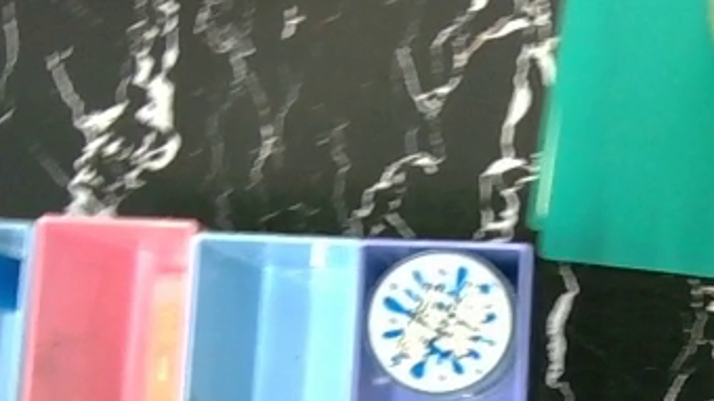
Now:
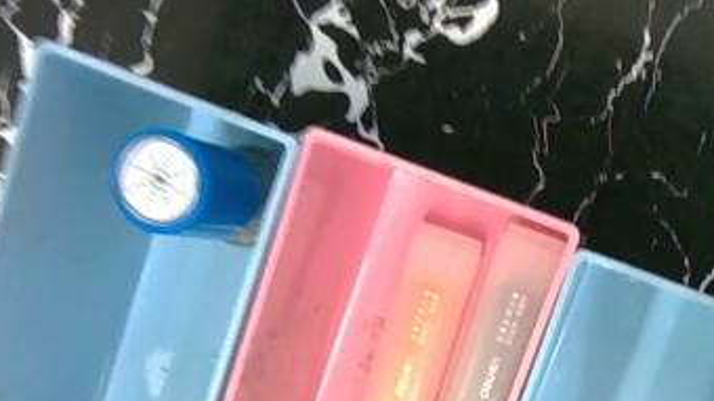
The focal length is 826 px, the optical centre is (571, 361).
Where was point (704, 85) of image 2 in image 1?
[309, 145]
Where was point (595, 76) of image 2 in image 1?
[242, 162]
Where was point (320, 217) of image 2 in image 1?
[71, 273]
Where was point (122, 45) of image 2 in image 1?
out of view
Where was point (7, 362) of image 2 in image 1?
out of view
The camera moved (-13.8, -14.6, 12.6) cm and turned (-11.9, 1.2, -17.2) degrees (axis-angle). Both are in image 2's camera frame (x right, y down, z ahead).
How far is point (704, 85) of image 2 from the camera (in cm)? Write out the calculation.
In image 1: (309, 145)
Lens distortion: small
With the camera's turn undone = (309, 145) rotated by (11.9, -1.2, 17.2) degrees = (376, -132)
Parallax in x = 376 - 704 = -328 px
Pixels from centre = 376 - 571 = -195 px
Depth = (focal length · move right - pixels from centre · move ahead) / parallax = (826 · (-13.8) - (-195) · 12.6) / (-328) = (-11398.8 - (-2457)) / (-328) = -8941.8 / (-328) = 27.3 cm
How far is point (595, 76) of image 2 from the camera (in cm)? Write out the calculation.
In image 1: (242, 162)
Lens distortion: small
With the camera's turn undone = (242, 162) rotated by (11.9, -1.2, 17.2) degrees = (300, -136)
Parallax in x = 300 - 595 = -295 px
Pixels from centre = 300 - 571 = -271 px
Depth = (focal length · move right - pixels from centre · move ahead) / parallax = (826 · (-13.8) - (-271) · 12.6) / (-295) = (-11398.8 - (-3414.6)) / (-295) = -7984.2 / (-295) = 27.1 cm
